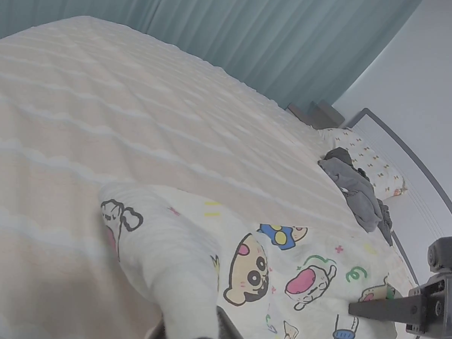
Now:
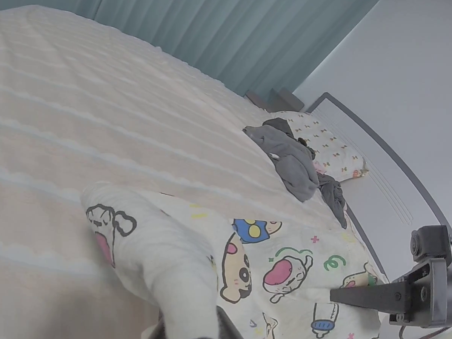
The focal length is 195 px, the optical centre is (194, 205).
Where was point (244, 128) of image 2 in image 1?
[318, 161]
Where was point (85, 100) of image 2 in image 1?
[245, 169]
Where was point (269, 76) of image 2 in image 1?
[311, 90]
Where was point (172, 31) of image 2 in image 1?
[224, 47]
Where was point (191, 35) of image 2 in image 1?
[242, 51]
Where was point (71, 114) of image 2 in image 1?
[250, 191]
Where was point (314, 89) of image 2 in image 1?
[353, 103]
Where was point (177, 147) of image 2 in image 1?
[310, 208]
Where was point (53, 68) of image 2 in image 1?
[191, 120]
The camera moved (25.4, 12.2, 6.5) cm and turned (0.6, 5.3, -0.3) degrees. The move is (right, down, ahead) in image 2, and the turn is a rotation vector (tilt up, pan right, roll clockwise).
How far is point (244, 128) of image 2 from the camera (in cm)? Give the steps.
Match in image 1: (318, 161)
Lens distortion: too large to triangulate
Depth: about 66.7 cm
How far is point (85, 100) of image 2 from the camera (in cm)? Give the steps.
Match in image 1: (245, 169)
Lens distortion: too large to triangulate
Depth: about 29.3 cm
